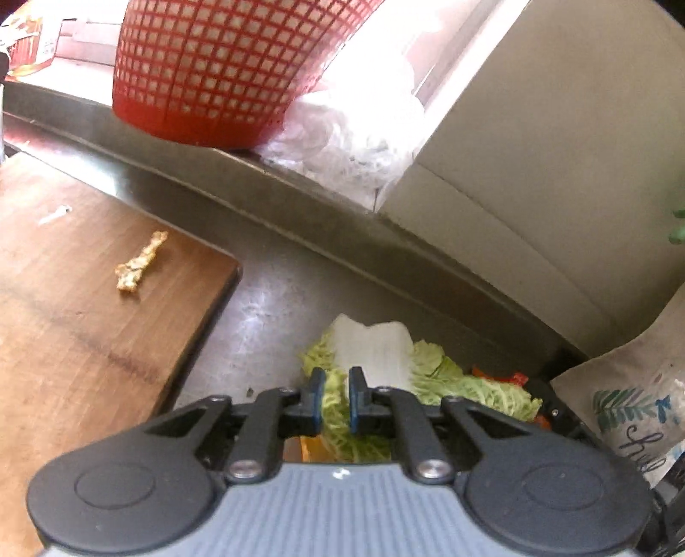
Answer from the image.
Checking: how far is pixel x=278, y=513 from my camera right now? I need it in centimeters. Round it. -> 5 cm
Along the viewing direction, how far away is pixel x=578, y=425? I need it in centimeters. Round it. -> 15 cm
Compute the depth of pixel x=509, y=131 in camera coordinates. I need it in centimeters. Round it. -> 20 cm
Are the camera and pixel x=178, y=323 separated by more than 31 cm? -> nope
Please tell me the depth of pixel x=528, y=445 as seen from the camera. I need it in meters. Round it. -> 0.06 m
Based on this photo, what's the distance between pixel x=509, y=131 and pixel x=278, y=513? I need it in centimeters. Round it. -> 26 cm
